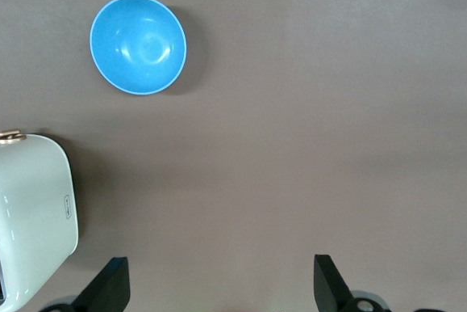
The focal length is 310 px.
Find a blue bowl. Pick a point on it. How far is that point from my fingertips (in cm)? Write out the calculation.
Where the fingertips would meet: pixel (223, 261), depth ≈ 16.4 cm
Blue bowl: pixel (137, 36), depth ≈ 47.9 cm
Ahead = object depth - fingertip depth = 47.9 - 16.4 = 31.5 cm
Right of the fingertips ≈ -15.2 cm
Down from the fingertips ≈ -22.6 cm
Straight-line distance = √(ahead² + right² + down²) = √(31.5² + (-15.2)² + (-22.6)²) = 41.6 cm
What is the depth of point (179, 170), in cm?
55.0
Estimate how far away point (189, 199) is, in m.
0.566
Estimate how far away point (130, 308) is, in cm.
62.9
